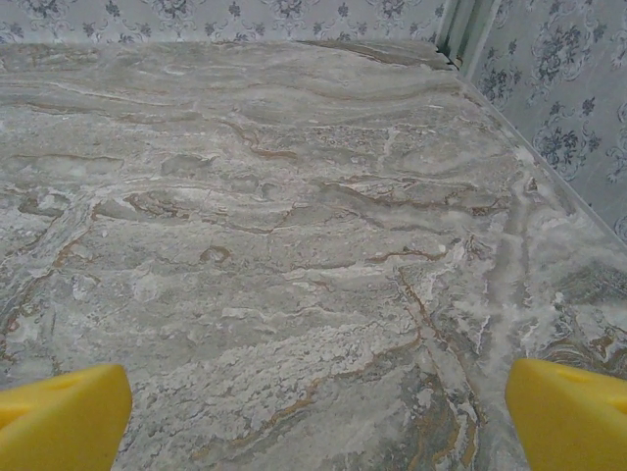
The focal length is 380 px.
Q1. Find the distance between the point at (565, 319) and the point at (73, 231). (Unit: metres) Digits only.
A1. 0.258

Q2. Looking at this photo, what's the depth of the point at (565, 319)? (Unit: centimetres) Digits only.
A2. 19.0

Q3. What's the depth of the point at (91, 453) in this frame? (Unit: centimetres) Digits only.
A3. 8.0

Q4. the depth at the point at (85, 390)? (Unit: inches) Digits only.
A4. 3.1

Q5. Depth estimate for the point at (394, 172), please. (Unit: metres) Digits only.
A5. 0.257

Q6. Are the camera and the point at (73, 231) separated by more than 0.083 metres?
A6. Yes.

